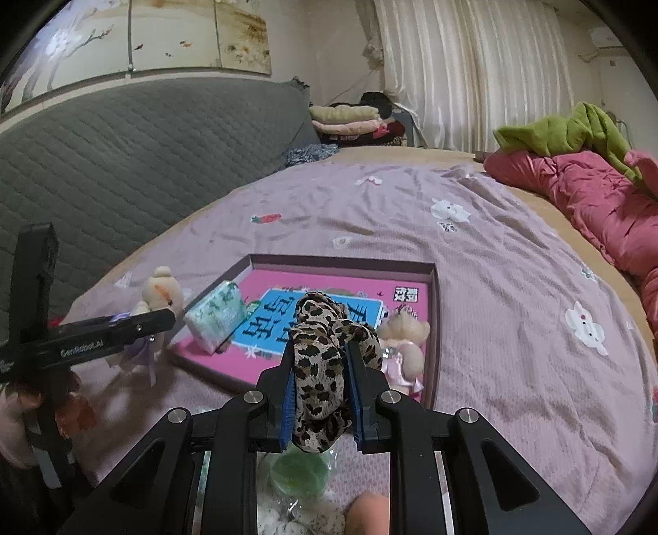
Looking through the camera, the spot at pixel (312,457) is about 5 inches away.
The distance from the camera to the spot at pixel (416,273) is 13 inches.
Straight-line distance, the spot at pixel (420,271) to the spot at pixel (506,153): 32 inches.
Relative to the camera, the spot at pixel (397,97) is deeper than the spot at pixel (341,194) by 55 inches.
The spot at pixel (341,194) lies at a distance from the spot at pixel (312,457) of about 24 inches.
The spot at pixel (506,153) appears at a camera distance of 27 inches.
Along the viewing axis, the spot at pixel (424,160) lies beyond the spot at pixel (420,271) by 28 inches.
